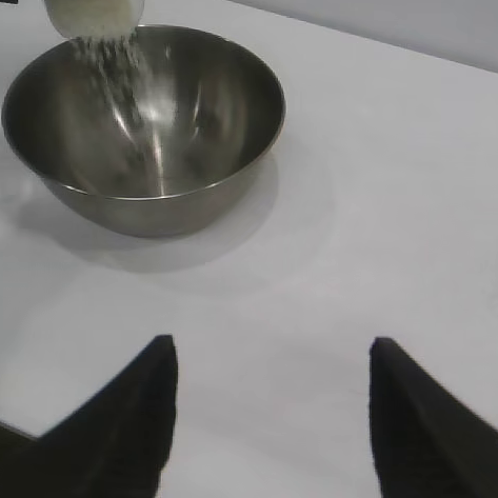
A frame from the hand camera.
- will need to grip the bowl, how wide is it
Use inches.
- ~8.1 inches
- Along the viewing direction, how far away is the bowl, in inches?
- ~20.0 inches
